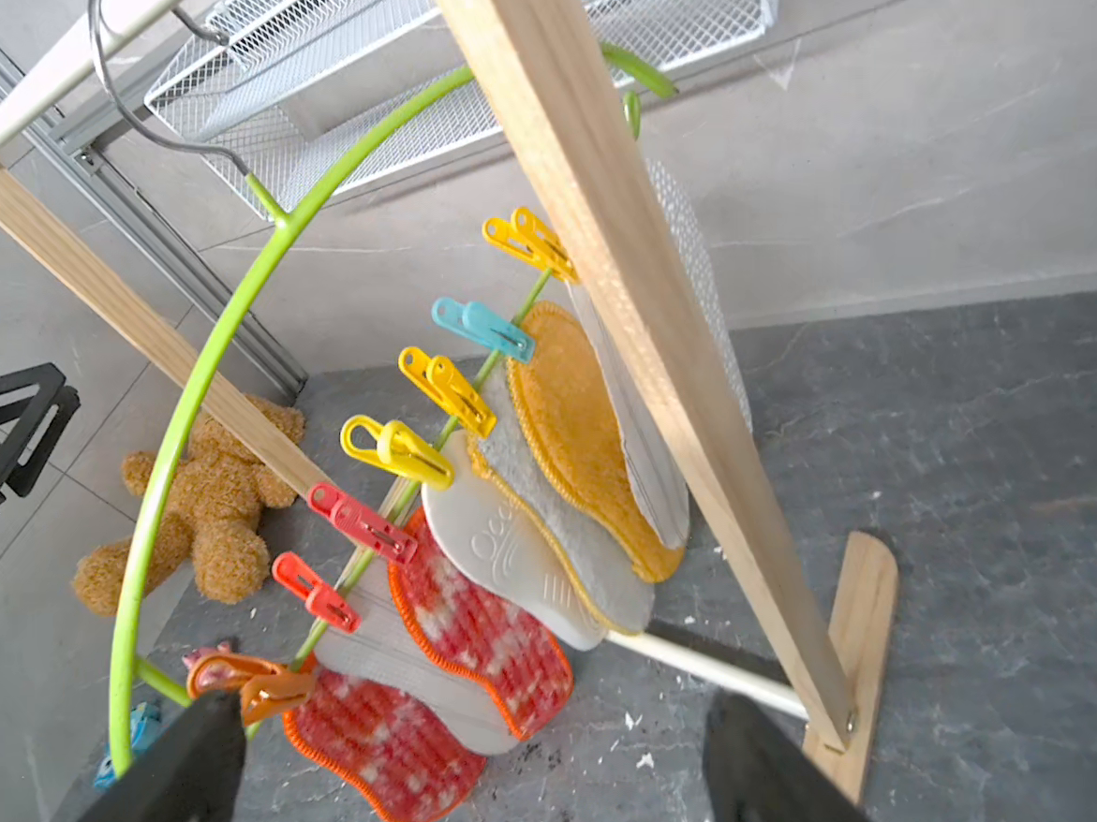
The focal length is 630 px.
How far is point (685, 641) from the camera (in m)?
0.439
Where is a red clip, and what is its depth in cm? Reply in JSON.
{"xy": [361, 521], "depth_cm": 26.9}
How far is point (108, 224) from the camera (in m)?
0.799
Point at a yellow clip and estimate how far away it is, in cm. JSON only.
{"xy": [436, 374], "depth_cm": 28.4}
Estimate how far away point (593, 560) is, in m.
0.384
